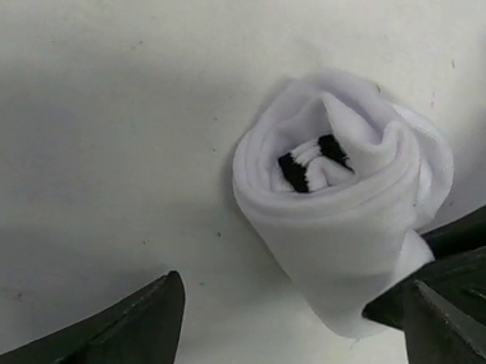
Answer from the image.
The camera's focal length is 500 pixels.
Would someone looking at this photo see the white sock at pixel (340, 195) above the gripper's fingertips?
yes
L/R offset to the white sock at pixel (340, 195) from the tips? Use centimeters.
1.3 right
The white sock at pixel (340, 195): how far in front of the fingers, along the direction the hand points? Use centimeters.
1.2
